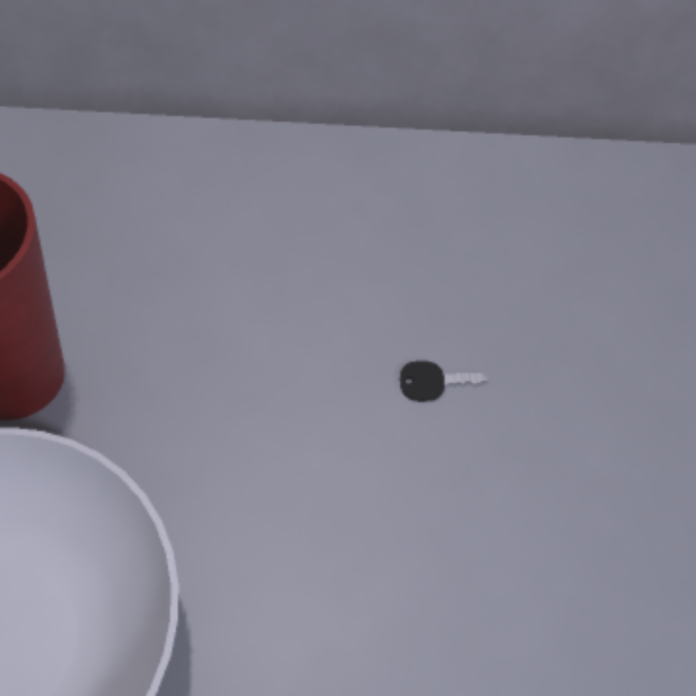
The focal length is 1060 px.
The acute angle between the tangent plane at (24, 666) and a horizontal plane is 0°.
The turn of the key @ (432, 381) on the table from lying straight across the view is 2°.
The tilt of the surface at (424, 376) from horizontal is 0°.
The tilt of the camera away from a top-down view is 33°.
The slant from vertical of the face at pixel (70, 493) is 42°.
